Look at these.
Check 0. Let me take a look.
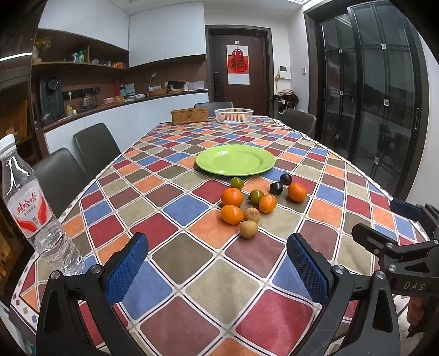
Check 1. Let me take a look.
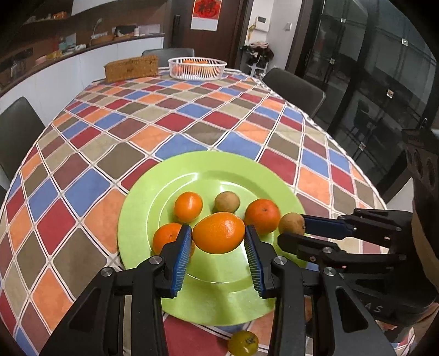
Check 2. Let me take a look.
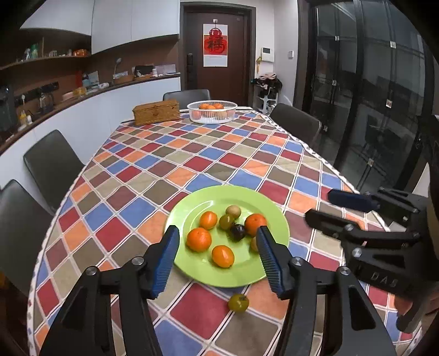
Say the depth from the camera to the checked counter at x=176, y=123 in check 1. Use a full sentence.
The distance from the camera to the checked counter at x=176, y=123 in check 1 comes out to 12.8 inches.

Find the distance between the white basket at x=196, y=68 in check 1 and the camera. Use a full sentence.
The distance from the camera to the white basket at x=196, y=68 in check 1 is 20.7 inches.

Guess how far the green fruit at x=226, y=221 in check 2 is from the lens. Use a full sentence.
Looking through the camera, the green fruit at x=226, y=221 in check 2 is about 11.3 inches away.

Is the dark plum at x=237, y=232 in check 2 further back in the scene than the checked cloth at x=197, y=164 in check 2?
No

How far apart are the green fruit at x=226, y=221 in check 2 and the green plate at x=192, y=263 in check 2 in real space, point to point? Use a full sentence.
The direct distance between the green fruit at x=226, y=221 in check 2 and the green plate at x=192, y=263 in check 2 works out to 3.7 inches.

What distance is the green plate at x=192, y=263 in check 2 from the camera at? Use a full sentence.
The green plate at x=192, y=263 in check 2 is at a depth of 9.2 inches.

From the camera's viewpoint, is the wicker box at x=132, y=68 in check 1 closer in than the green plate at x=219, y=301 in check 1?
No

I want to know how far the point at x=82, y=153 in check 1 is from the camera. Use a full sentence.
The point at x=82, y=153 in check 1 appears at a camera distance of 9.4 inches.

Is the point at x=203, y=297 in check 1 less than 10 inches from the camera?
Yes

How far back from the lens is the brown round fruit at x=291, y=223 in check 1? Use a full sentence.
From the lens, the brown round fruit at x=291, y=223 in check 1 is about 5.2 inches away.

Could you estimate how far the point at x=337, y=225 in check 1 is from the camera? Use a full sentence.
The image puts the point at x=337, y=225 in check 1 at a depth of 4.6 inches.

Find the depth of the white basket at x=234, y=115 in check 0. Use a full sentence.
The white basket at x=234, y=115 in check 0 sits 38.5 inches from the camera.

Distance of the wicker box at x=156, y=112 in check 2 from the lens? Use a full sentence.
The camera sees the wicker box at x=156, y=112 in check 2 at a depth of 30.8 inches.

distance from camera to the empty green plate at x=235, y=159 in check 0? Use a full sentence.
The scene depth at the empty green plate at x=235, y=159 in check 0 is 19.1 inches.

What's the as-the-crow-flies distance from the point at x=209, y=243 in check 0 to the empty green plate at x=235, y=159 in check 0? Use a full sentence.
Measured in 3D, the distance from the point at x=209, y=243 in check 0 to the empty green plate at x=235, y=159 in check 0 is 11.9 inches.

